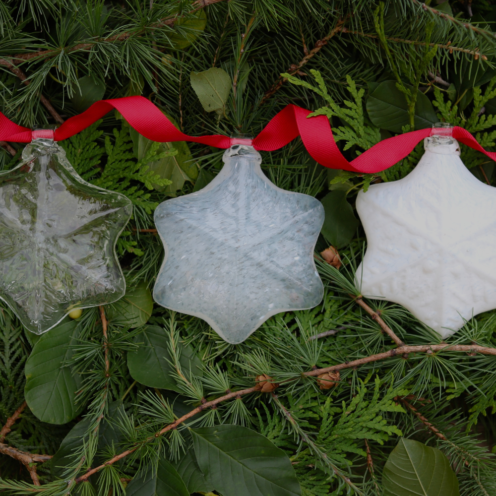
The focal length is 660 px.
camera to the green leaf at (53, 376) distance pls
343 millimeters
Tell me the distance from the camera to the ornament neck at (442, 140).
344 millimeters
Straight-line distance, the brown twig at (169, 428) to the pale blue glass snowflake ornament at (238, 249)?
95 millimeters
For this image, determine the depth of the pale blue glass snowflake ornament at (238, 249).
338 millimeters
